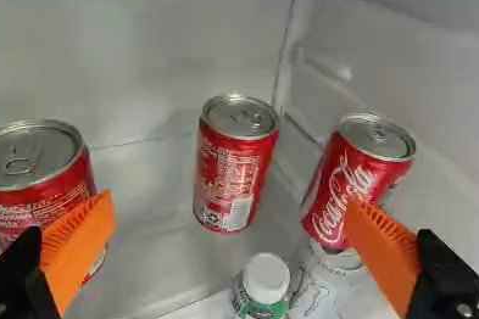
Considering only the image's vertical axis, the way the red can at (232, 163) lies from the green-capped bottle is up.
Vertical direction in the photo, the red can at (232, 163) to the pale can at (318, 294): down.
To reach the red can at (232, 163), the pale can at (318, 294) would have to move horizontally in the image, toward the left.
